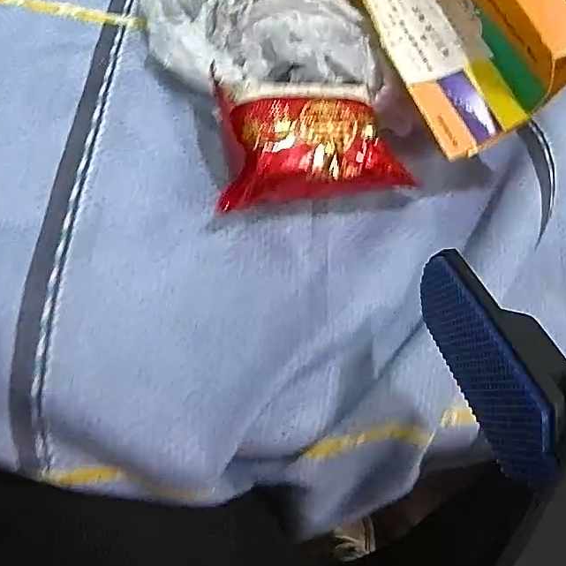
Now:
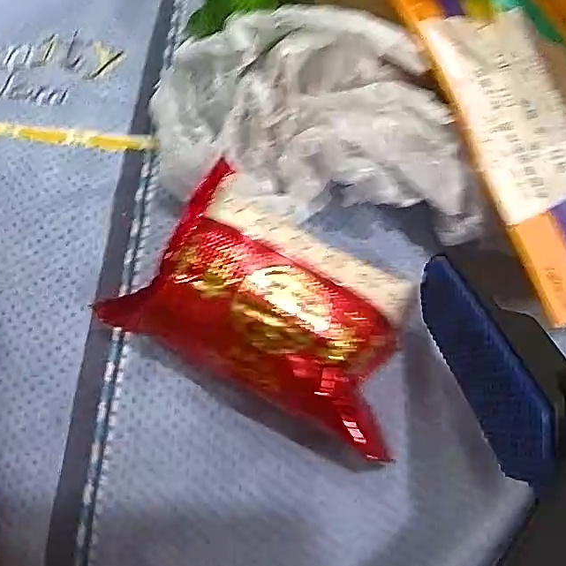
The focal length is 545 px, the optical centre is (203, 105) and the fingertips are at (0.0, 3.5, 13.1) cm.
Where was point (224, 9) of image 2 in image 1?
out of view
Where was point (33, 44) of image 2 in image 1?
out of view
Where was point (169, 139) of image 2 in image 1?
[155, 23]
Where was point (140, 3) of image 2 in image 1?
out of view
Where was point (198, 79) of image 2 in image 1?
out of view
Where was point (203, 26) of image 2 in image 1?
out of view
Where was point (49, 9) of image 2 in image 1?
out of view
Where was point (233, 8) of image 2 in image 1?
out of view
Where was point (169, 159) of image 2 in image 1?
[155, 36]
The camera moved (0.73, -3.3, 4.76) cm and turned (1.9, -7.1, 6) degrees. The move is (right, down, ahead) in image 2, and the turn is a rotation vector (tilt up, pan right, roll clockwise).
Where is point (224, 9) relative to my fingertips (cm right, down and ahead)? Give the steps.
Match in image 1: out of view, so can't triangulate
Estimated depth: about 13.9 cm
Right of the camera = (x - centre x) * depth / focal length = (224 - 203) * 13.9 / 545 = 0.5 cm
Down from the camera = (y - centre y) * depth / focal length = (9 - 105) * 13.9 / 545 = -2.4 cm
From the fingertips = (right, down, depth) - fingertips = (0.5, -2.4, 13.9) - (0.0, 3.5, 13.1) = (0.5, -5.9, 0.8) cm
If I closed now, would that point be between the fingertips? no
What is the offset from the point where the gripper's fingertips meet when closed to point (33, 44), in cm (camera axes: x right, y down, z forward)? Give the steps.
Match in image 1: out of view, so can't triangulate
Estimated depth: about 17.4 cm
Right of the camera: about -5.7 cm
Down from the camera: about -2.0 cm
From the fingertips = (right, down, depth) - fingertips = (-5.7, -2.0, 17.4) - (0.0, 3.5, 13.1) = (-5.7, -5.5, 4.3) cm
If I closed now, would that point be between the fingertips? no
